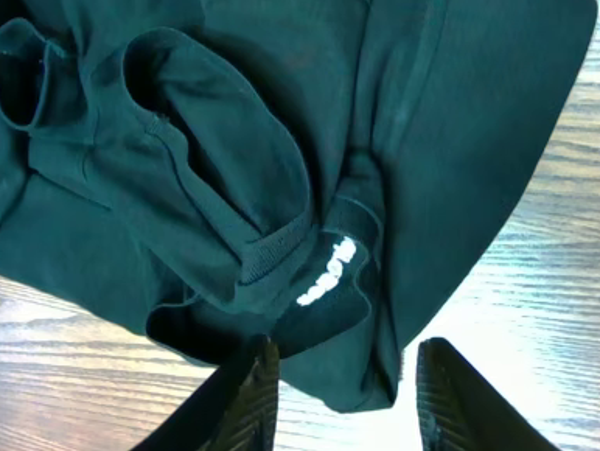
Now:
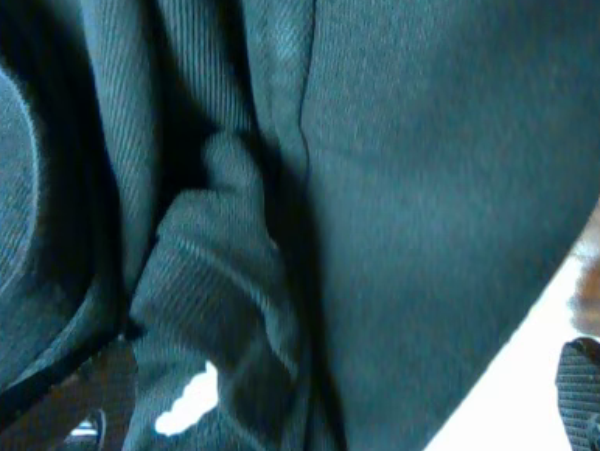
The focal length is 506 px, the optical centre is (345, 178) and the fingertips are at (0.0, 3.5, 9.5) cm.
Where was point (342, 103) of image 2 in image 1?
[421, 142]
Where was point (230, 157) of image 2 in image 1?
[367, 163]
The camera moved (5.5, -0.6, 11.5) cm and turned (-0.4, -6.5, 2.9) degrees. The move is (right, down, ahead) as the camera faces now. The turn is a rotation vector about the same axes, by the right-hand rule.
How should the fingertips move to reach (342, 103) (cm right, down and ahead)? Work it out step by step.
In image 1: (421, 142)
Lens distortion: small
Without the rotation = (421, 142) rotated by (0.4, 6.5, -2.9) degrees = (479, 132)
Parallax in x = 479 - 342 = 137 px
Pixels from centre = 479 - 345 = 134 px
Depth = (focal length * move right - pixels from centre * move ahead) / parallax = (506 * 5.5 - 134 * 11.5) / 137 = (2783 - 1541) / 137 = 1242 / 137 = 9.1 cm
Right of the camera = (x - centre x) * depth / focal length = (342 - 345) * 9.1 / 506 = -0.1 cm
Down from the camera = (y - centre y) * depth / focal length = (103 - 178) * 9.1 / 506 = -1.3 cm
From the fingertips = (right, down, depth) - fingertips = (-0.1, -1.3, 9.1) - (0.0, 3.5, 9.5) = (-0.1, -4.8, -0.4) cm
Is that point where the fingertips would close? no
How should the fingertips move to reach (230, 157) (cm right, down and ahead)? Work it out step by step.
In image 1: (367, 163)
Lens distortion: small
Without the rotation = (367, 163) rotated by (0.4, 6.5, -2.9) degrees = (424, 157)
Parallax in x = 424 - 230 = 194 px
Pixels from centre = 424 - 345 = 79 px
Depth = (focal length * move right - pixels from centre * move ahead) / parallax = (506 * 5.5 - 79 * 11.5) / 194 = (2783 - 908.5) / 194 = 1874.5 / 194 = 9.7 cm
Right of the camera = (x - centre x) * depth / focal length = (230 - 345) * 9.7 / 506 = -2.2 cm
Down from the camera = (y - centre y) * depth / focal length = (157 - 178) * 9.7 / 506 = -0.4 cm
From the fingertips = (right, down, depth) - fingertips = (-2.2, -0.4, 9.7) - (0.0, 3.5, 9.5) = (-2.2, -3.9, 0.2) cm
Is that point where the fingertips would close? no
